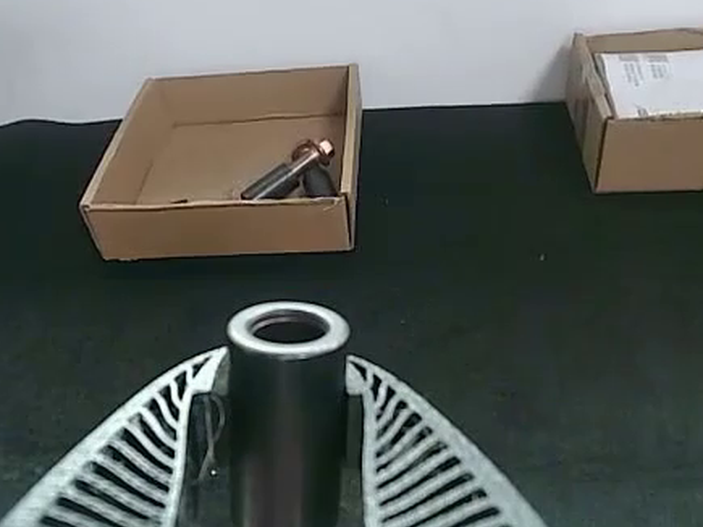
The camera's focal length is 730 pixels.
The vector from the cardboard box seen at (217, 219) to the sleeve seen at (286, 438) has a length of 0.316 meters.
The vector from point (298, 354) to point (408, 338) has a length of 0.277 meters.
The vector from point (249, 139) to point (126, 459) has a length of 0.441 meters.
